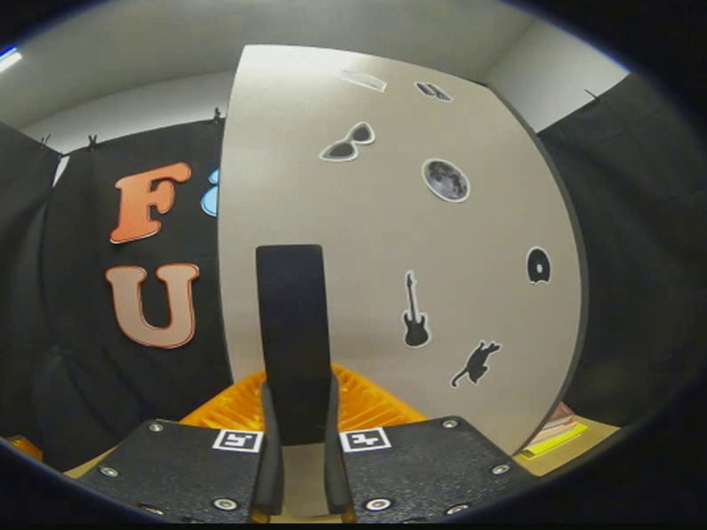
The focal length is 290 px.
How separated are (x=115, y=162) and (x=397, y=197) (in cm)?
103.8

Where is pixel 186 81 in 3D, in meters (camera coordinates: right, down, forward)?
(-0.917, -1.250, 1.103)

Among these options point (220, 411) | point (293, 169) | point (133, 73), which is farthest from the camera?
point (133, 73)

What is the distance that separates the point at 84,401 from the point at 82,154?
3.446 ft

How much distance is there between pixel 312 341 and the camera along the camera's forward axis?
0.125 meters

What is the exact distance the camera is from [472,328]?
207mm

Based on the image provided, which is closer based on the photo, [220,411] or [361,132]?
[220,411]

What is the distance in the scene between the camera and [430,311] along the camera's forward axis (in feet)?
0.650

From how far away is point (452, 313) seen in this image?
0.204m

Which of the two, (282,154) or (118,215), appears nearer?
(282,154)

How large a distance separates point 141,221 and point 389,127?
78.7cm

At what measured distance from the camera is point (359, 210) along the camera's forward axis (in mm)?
197

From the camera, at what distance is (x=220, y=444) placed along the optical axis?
0.060 m

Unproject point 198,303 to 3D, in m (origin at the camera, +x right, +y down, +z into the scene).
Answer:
(-0.417, 0.124, 0.680)

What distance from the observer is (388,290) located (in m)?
0.190

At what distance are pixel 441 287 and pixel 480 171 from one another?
14.3 centimetres

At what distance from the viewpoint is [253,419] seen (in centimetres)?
8.5

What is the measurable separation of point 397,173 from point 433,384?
185 mm

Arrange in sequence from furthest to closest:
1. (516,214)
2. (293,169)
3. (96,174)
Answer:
1. (96,174)
2. (516,214)
3. (293,169)

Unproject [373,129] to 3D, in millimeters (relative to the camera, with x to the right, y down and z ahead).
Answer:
(23, -135, 224)

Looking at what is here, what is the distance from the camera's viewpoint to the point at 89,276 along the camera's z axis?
592mm

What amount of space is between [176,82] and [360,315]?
1864 millimetres

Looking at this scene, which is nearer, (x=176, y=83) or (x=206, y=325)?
(x=206, y=325)
